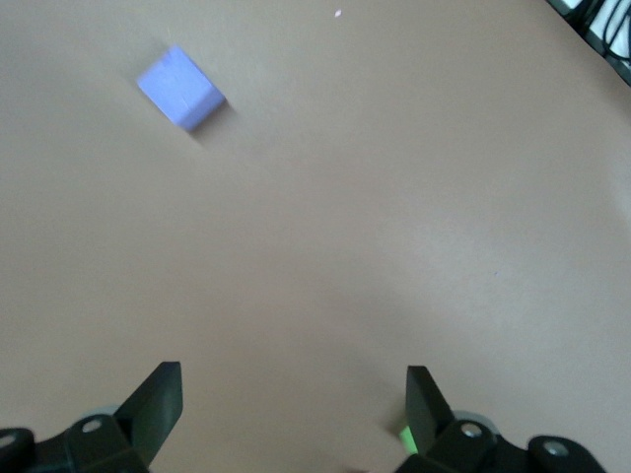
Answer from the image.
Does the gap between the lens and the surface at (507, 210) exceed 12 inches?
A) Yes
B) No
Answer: A
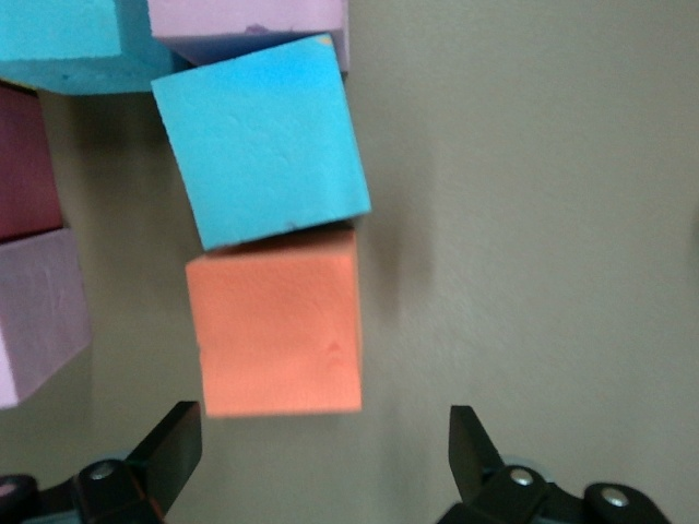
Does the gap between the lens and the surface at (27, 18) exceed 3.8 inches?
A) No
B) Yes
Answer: B
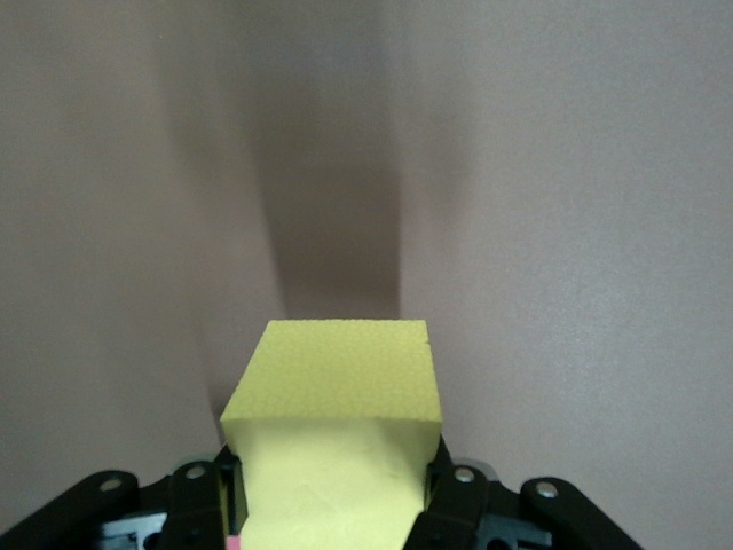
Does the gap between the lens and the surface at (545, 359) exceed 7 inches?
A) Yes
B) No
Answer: A
